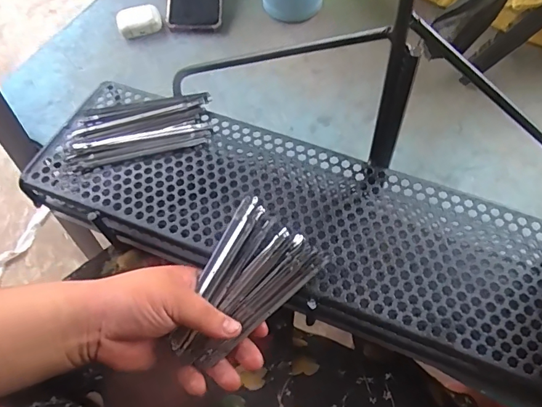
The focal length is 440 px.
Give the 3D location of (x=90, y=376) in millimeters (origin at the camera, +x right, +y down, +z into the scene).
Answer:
(-155, 150, 389)

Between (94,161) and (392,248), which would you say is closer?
(392,248)

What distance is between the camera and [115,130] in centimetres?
44.5

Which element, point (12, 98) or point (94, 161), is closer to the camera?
point (94, 161)

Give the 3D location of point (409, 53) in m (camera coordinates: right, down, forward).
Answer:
(0.098, -0.106, 0.302)

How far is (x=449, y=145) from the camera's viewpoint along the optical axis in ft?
1.676

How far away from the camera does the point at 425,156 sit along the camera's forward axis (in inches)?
19.94

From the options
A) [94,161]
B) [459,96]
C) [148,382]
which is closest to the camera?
[148,382]

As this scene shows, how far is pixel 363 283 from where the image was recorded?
0.358 m

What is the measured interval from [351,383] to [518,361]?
0.473ft

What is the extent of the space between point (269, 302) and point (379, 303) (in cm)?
8.9

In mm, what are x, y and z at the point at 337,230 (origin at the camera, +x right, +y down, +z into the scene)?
(59, 24, 384)

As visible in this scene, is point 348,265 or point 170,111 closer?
point 348,265

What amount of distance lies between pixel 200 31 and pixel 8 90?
258 millimetres

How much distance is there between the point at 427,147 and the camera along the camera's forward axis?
20.12 inches

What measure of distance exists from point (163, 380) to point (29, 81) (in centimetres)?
43.2

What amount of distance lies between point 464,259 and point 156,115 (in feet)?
1.060

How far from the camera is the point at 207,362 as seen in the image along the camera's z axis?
355mm

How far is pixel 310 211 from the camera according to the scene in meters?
0.394

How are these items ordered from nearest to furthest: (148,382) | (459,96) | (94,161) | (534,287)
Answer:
(534,287)
(148,382)
(94,161)
(459,96)

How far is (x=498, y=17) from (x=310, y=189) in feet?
1.038

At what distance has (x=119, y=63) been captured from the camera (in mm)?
626

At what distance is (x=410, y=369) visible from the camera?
419mm
